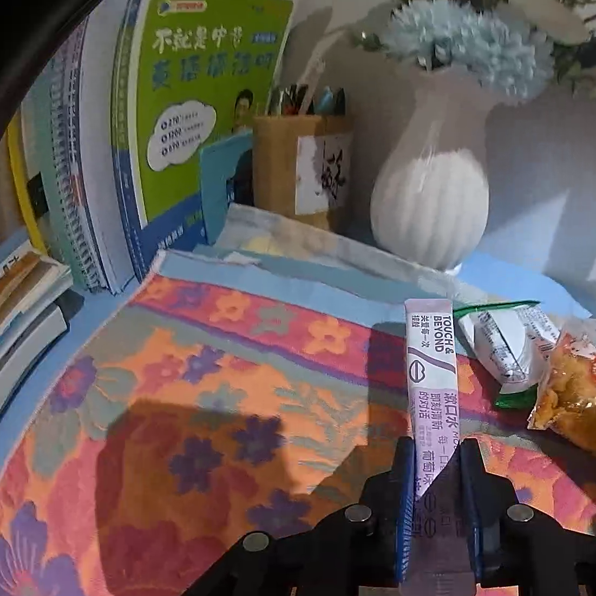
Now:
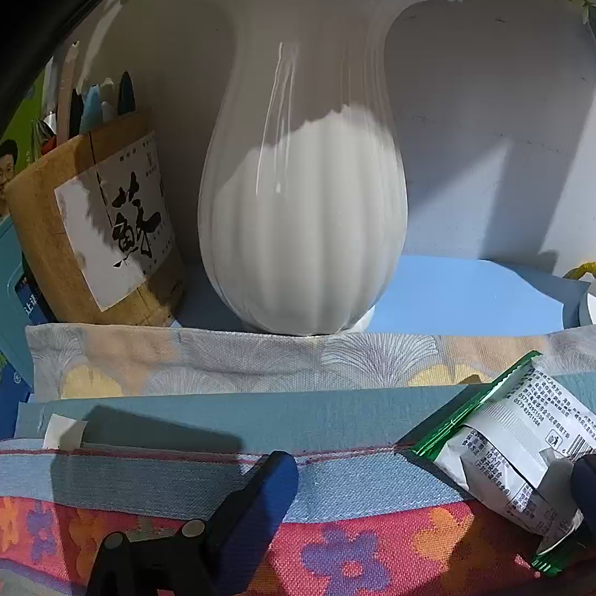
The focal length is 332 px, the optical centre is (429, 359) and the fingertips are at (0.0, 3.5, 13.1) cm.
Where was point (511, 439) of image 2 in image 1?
[506, 321]
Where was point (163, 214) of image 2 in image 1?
[347, 180]
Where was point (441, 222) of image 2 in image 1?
[519, 240]
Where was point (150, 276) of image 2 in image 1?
[331, 210]
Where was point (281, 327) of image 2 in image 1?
[402, 254]
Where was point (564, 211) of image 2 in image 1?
out of view
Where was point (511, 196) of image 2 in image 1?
[568, 230]
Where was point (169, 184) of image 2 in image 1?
[354, 165]
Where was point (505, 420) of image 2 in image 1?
[506, 314]
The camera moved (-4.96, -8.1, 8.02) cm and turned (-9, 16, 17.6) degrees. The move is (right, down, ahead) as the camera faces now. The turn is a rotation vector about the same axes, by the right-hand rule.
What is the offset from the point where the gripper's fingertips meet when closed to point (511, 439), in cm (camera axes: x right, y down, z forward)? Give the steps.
In image 1: (506, 321)
Lens distortion: small
With the camera's turn undone = (506, 321) rotated by (9, -16, -17.6) degrees = (391, 261)
Parallax in y = 261 − 439 = -178 px
Pixels from centre = 261 − 359 = -98 px
Depth = (focal length × move down − pixels from centre × move ahead) ÷ parallax = (332 × (-8.1) − (-98) × 8.02) ÷ (-178) = (-2689.2 − (-785.96)) ÷ (-178) = -1903.24 ÷ (-178) = 10.7 cm
Right of the camera ≈ 2.8 cm
Down from the camera ≈ 2.7 cm
From the fingertips = (right, down, depth) − fingertips = (2.8, 2.7, 10.7) − (0.0, 3.5, 13.1) = (2.8, -0.8, -2.4) cm
Between the fingers? maybe
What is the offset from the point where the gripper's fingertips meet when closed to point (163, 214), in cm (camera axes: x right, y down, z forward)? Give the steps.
In image 1: (347, 180)
Lens distortion: too large to triangulate
Depth ≈ 11.9 cm
Right of the camera ≈ -13.9 cm
Down from the camera ≈ -7.6 cm
From the fingertips = (right, down, depth) − fingertips = (-13.9, -7.6, 11.9) − (0.0, 3.5, 13.1) = (-13.9, -11.1, -1.2) cm
Between the fingers? no
